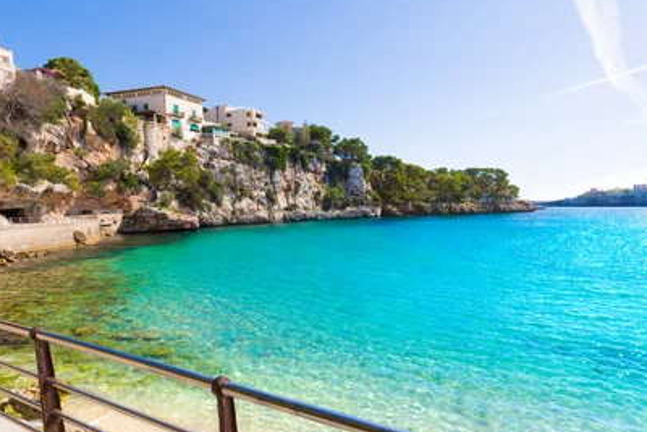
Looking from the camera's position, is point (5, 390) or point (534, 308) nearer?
point (5, 390)

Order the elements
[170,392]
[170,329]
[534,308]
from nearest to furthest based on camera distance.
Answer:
[170,392] → [170,329] → [534,308]

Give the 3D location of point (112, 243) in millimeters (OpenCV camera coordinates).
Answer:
(-18125, 2537, 38560)

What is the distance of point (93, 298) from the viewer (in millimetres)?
17449

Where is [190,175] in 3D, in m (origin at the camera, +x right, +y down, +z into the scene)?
(-16.32, -4.76, 55.14)

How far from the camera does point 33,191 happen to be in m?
36.2

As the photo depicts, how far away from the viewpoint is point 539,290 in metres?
20.2

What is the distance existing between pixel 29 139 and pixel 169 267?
23.0 metres

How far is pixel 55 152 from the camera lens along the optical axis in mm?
42275

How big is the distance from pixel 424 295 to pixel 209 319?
32.0 ft

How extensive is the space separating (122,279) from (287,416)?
650 inches

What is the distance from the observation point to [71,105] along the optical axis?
45.3 m

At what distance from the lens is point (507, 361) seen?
10.8 meters

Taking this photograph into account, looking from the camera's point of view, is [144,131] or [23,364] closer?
[23,364]

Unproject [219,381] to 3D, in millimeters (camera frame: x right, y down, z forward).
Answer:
(-474, 759, 1958)

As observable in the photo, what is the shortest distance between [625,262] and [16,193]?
46.0 metres

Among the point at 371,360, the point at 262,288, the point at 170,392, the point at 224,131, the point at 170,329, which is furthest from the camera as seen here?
the point at 224,131

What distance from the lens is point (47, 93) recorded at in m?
41.8

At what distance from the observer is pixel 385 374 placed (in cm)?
1001

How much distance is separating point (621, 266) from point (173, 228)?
46026 mm

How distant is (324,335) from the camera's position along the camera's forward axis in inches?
513

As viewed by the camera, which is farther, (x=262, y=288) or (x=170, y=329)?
(x=262, y=288)

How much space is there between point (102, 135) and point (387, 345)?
45189 mm
